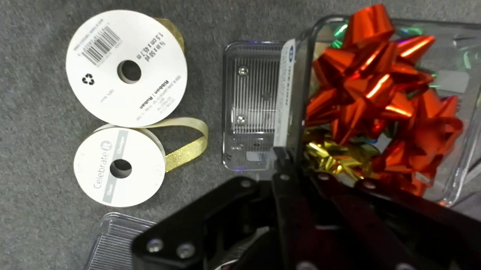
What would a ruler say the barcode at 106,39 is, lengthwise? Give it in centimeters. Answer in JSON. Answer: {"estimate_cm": 3.2}
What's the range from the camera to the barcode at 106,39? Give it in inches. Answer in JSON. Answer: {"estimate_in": 9.0}
